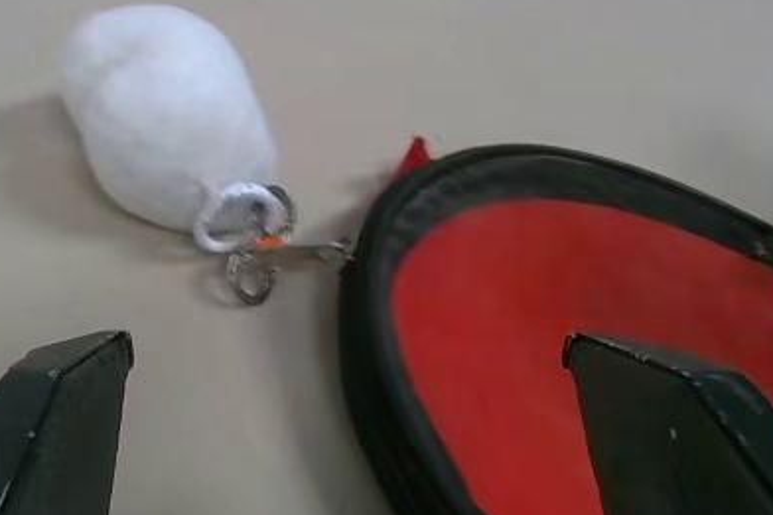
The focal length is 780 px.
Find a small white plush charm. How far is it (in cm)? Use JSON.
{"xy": [162, 105], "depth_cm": 17.8}
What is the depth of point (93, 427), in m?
0.09
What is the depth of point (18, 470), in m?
0.07
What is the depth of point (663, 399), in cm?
7.9
